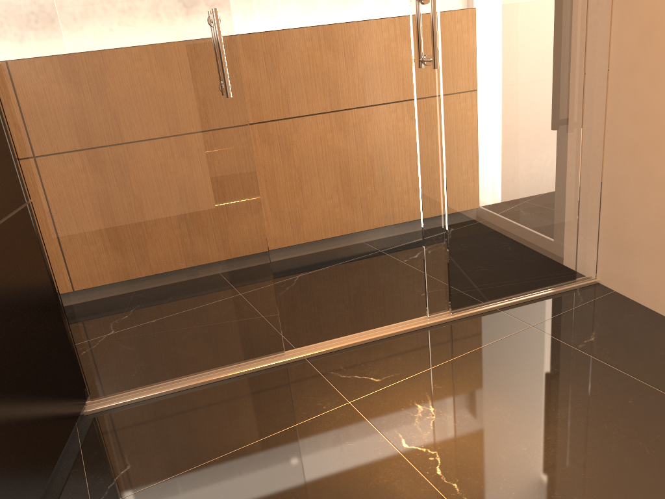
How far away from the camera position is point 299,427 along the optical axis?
7.30 ft

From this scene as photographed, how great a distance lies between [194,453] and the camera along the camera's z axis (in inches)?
84.7

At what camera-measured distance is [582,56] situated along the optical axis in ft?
8.68

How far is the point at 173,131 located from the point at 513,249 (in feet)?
5.60

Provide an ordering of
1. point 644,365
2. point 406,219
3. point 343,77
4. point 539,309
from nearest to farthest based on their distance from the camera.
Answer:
point 644,365, point 539,309, point 343,77, point 406,219

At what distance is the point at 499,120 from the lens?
2620 millimetres

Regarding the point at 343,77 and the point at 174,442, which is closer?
the point at 174,442

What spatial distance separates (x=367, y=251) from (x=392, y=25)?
1.45 meters

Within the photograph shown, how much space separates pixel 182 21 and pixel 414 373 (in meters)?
1.69

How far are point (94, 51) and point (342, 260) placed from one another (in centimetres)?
210

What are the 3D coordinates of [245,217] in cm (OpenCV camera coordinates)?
(-37, -14, 244)

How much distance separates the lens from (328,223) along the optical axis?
3.88 meters

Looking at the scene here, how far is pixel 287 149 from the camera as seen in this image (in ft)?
11.9

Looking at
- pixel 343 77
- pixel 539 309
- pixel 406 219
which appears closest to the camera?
pixel 539 309

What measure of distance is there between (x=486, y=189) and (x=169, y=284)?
1504mm

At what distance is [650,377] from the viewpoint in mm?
2283

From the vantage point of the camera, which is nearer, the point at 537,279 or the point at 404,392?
the point at 404,392

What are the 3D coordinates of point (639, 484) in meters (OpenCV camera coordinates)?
(0.95, 0.73, 1.79)

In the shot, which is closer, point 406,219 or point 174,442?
point 174,442

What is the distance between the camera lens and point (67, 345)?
234 cm

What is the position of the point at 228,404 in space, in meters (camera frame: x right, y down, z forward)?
(-0.44, 0.65, 2.42)

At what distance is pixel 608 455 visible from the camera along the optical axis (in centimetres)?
191

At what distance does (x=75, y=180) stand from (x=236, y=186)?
61cm
